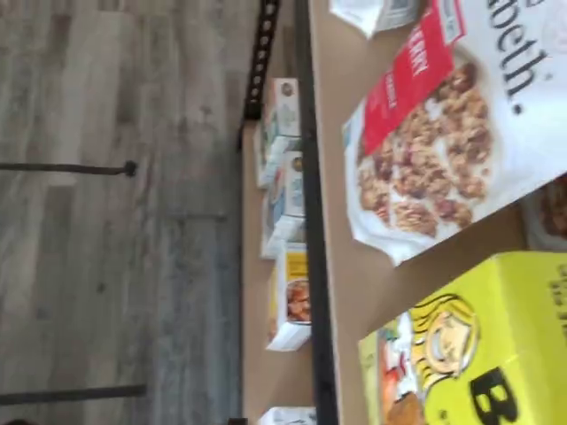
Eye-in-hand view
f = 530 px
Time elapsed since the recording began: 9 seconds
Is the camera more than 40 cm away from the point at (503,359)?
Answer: No
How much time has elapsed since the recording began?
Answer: Nine seconds have elapsed since the recording began.
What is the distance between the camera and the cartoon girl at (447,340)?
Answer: 23.3 cm
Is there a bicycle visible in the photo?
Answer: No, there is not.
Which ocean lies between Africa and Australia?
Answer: The Indian Ocean lies between Africa and Australia.
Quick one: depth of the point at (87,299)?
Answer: 103.6 cm
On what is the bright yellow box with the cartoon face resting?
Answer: On a tan shelf.
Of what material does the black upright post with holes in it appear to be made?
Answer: It appears to be metal.
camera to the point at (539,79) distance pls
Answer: 23.0 cm
